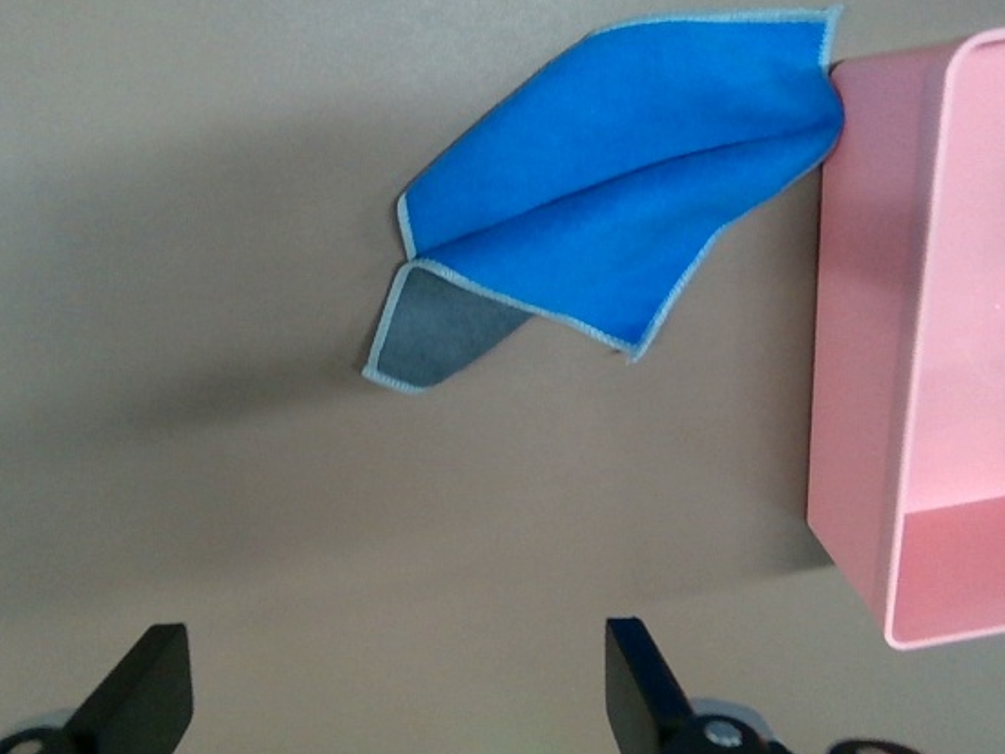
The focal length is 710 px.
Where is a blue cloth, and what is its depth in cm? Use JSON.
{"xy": [575, 210], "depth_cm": 37.4}
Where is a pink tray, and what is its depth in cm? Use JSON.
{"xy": [894, 168], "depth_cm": 32.0}
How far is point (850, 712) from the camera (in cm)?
55.8
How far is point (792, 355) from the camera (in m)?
0.429
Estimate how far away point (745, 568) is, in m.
0.492
